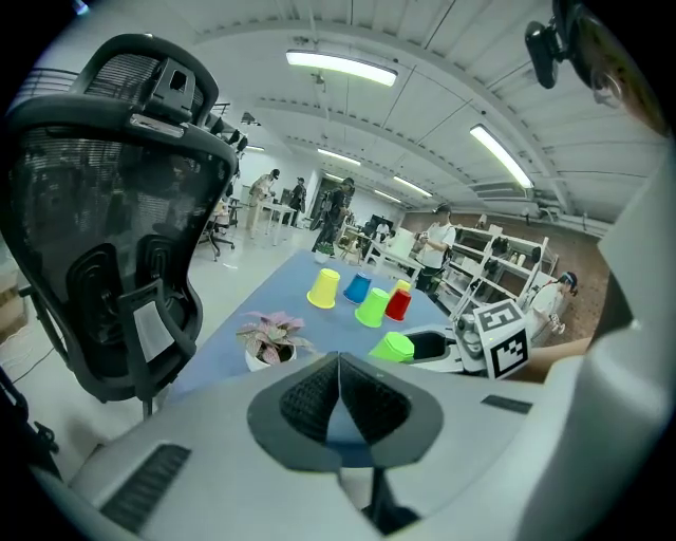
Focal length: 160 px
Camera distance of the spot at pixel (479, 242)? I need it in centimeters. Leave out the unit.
272.4

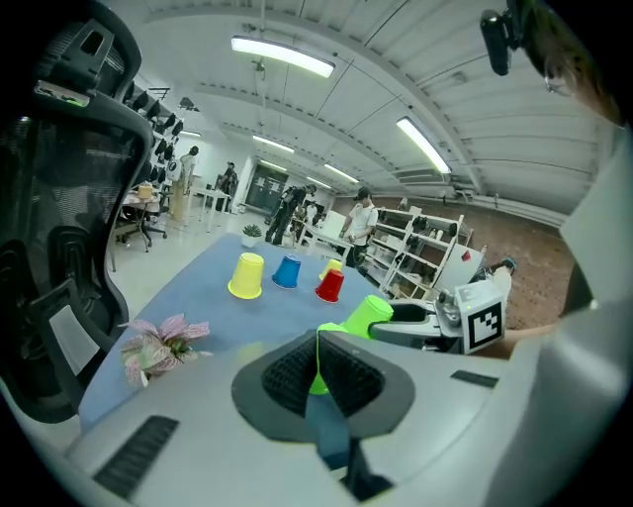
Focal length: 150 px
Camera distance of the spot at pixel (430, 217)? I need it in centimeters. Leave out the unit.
237.6

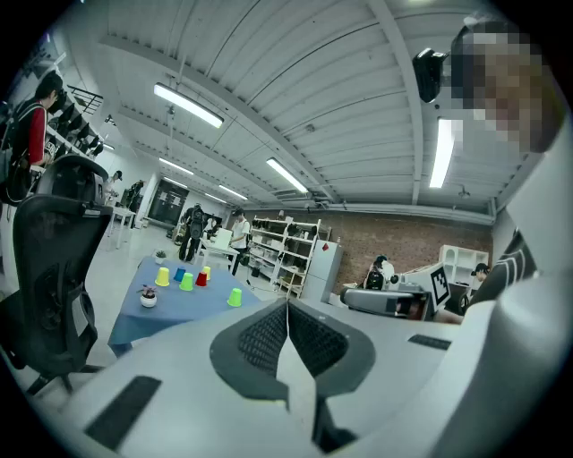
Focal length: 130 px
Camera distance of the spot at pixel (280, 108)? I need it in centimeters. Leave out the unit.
152.5

